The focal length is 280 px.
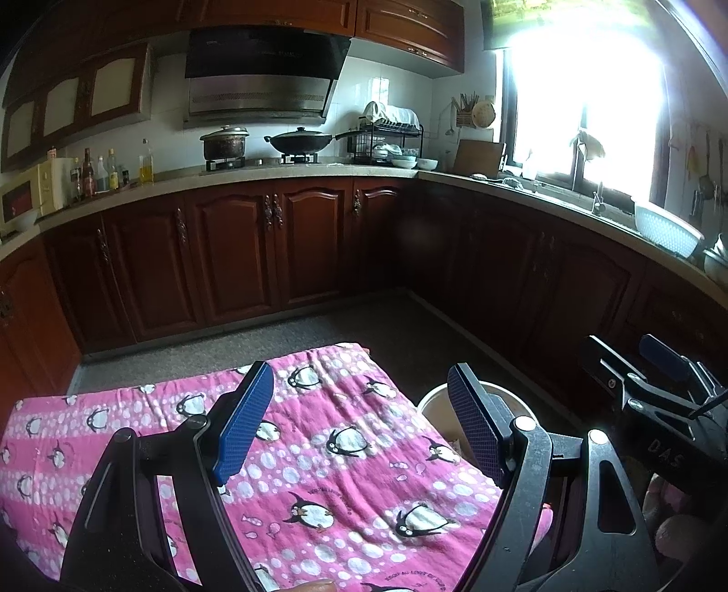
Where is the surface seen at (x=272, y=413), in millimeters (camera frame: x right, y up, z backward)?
(-127, -165, -366)

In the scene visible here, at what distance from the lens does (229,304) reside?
4.166 ft

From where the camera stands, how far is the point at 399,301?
5.735 ft

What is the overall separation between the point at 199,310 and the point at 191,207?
1.621 feet

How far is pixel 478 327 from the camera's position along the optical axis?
131.2cm

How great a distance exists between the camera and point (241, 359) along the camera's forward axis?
118.9 centimetres

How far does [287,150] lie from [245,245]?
0.563 metres

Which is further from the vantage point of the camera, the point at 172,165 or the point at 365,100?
the point at 365,100

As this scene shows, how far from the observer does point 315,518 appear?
23.5 cm

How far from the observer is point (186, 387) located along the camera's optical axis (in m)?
0.382

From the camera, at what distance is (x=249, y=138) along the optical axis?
138.7 cm

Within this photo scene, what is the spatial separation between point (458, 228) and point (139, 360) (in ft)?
5.677

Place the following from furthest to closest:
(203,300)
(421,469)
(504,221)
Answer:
(203,300)
(504,221)
(421,469)

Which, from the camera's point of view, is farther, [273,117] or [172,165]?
[273,117]

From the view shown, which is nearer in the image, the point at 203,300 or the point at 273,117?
the point at 203,300

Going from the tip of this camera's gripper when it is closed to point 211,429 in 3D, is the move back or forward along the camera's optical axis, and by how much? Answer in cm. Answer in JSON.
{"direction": "back", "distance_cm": 5.5}

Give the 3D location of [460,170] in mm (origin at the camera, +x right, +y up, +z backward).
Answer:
(708, 900, -1755)

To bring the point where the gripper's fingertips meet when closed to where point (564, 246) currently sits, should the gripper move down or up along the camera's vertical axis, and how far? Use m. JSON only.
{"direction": "up", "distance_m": 0.228}

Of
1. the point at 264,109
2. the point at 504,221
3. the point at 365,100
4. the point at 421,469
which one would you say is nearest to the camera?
the point at 421,469

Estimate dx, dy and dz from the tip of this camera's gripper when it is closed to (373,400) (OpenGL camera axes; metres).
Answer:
(0.019, -0.115, -0.266)

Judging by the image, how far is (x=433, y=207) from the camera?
141.9 centimetres

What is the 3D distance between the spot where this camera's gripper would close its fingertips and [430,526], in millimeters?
233

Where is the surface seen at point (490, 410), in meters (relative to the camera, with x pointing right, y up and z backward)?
(0.046, -0.040, -0.087)

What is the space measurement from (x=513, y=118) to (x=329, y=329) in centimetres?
181.5

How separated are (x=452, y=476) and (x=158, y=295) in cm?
132.0

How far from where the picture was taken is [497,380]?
1145 millimetres

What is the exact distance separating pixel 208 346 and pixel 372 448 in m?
1.194
